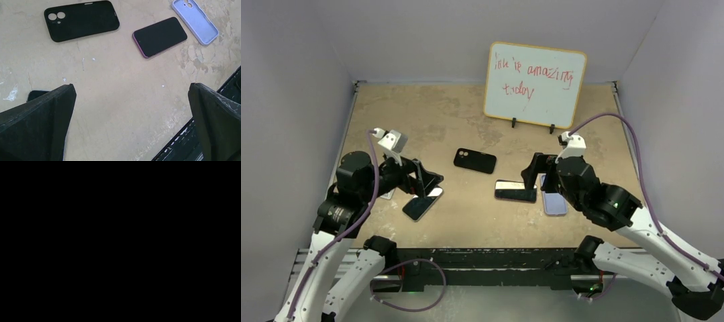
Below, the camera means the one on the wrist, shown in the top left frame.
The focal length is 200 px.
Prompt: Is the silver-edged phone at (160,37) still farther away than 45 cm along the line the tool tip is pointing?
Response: Nope.

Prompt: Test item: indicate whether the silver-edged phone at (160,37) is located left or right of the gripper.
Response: right

